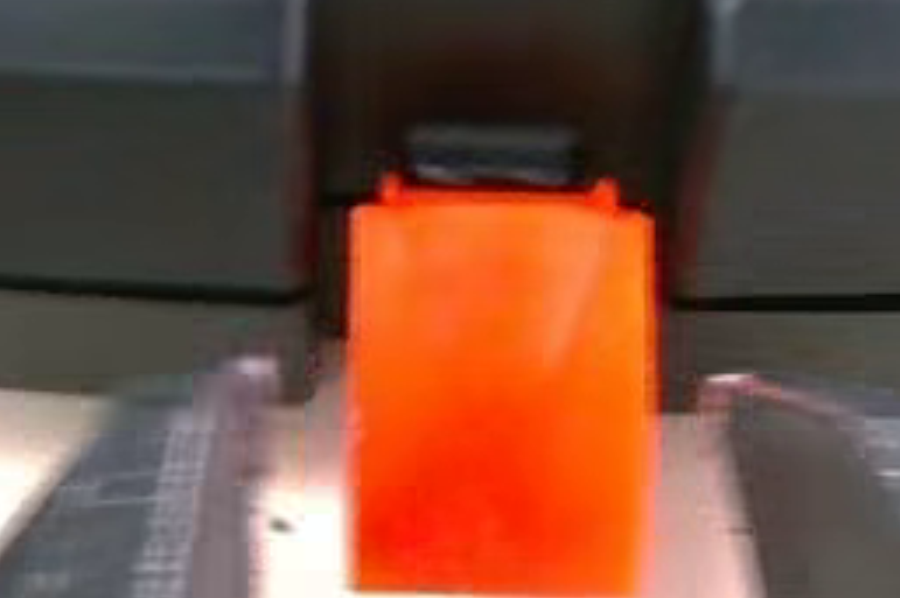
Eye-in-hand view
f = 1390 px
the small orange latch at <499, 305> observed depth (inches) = 4.6
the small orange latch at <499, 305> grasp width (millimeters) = 26
